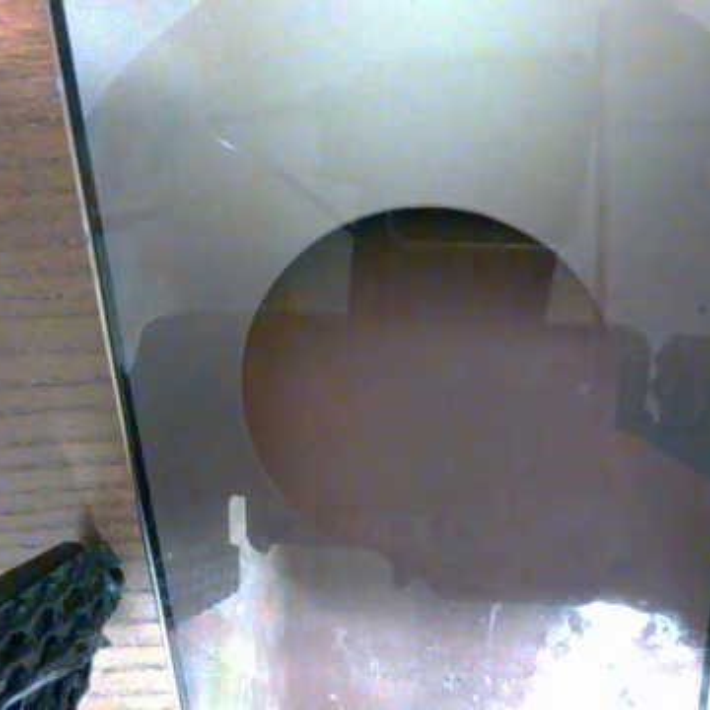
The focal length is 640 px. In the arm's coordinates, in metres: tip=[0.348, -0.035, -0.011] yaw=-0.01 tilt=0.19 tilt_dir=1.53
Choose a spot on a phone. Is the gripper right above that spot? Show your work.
Phone: at (430, 196)
Where the gripper would land: (409, 582)
Error right in the image ≈ 0.002 m
Error up in the image ≈ 0.056 m
Image right, in the arm's axes = (cos(yaw), sin(yaw)) = (cos(-0.01), sin(-0.01)) = (1.000, -0.010)
Image up, in the arm's axes = (-sin(yaw), cos(yaw)) = (0.010, 1.000)
Move = error right × image right + error up × image up = 0.002 × (1.000, -0.010) + 0.056 × (0.010, 1.000) = (0.003, 0.056) m
Target = tip + move = (0.348, -0.035) + (0.003, 0.056) = (0.351, 0.021) m
Length of the move = √(0.003² + 0.056²) = 0.056 m
Lined up (within 0.02 m)? 0.056 ≥ 0.02, so no
